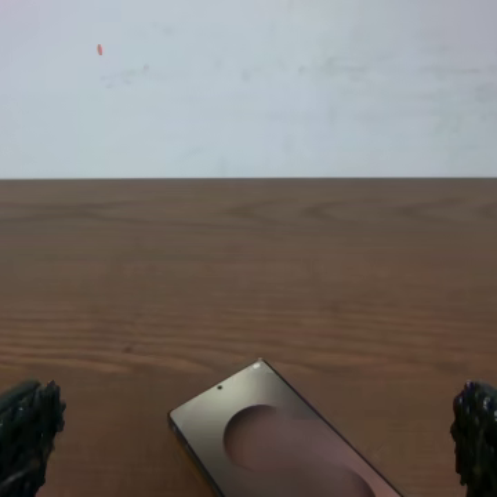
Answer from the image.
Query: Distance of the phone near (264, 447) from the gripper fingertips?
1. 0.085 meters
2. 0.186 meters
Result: 2. 0.186 meters
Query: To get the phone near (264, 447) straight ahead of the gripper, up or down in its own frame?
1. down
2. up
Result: 1. down
